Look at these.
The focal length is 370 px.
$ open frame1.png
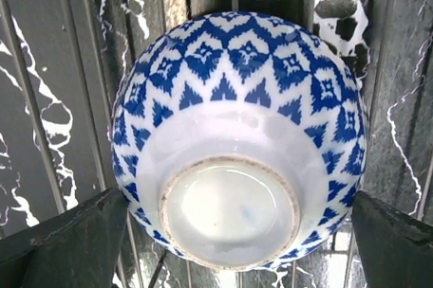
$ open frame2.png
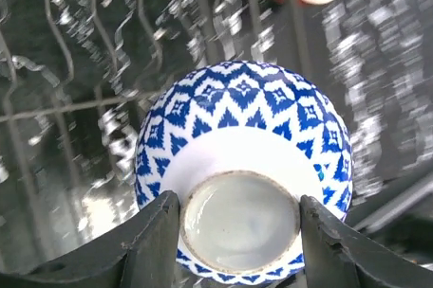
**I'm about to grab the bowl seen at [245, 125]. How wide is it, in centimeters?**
9.8 centimeters

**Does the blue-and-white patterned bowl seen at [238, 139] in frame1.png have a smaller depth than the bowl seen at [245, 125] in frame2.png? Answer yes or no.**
Yes

